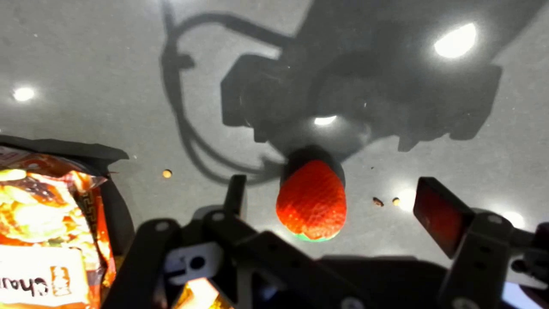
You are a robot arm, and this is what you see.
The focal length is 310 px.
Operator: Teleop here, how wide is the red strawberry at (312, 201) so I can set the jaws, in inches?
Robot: 1.8in
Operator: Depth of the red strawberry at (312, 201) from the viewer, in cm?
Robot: 18.4cm
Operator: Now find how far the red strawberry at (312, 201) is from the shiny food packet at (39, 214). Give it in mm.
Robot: 180mm
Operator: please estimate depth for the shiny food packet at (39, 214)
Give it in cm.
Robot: 20.9cm
